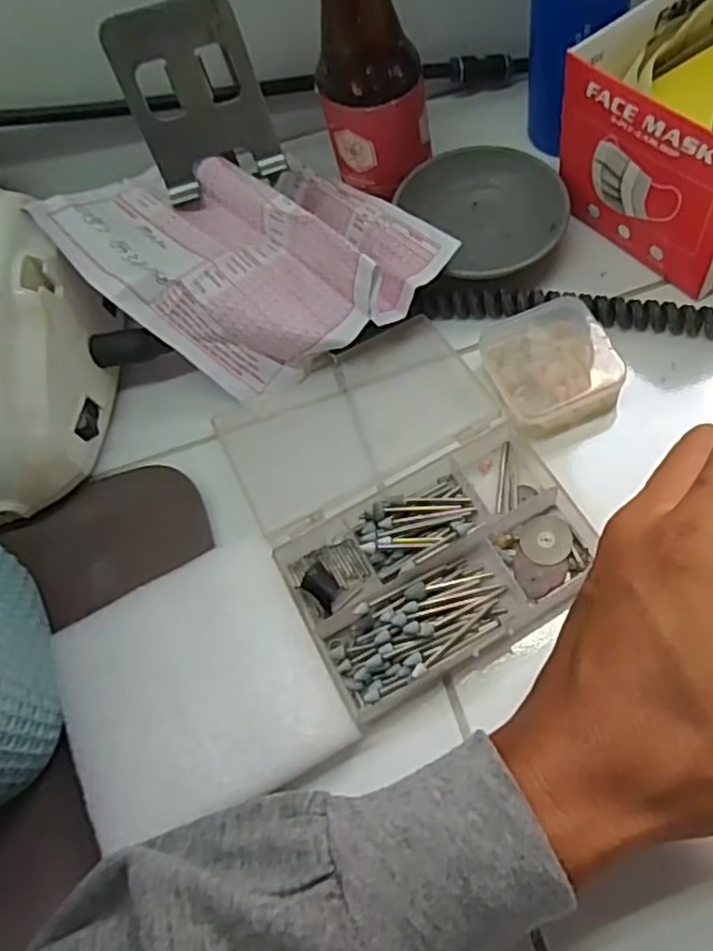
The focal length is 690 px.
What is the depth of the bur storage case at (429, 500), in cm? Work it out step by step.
Endpoints: (335, 359), (492, 652)
Actual size ≈ 14.4 cm
Apparent size = √((492 - 335)² + (652 - 359)²) = 332 px
Distance from the camera = focal length · actual size / apparent size = 690 · 14.4 / 332 = 29.9 cm
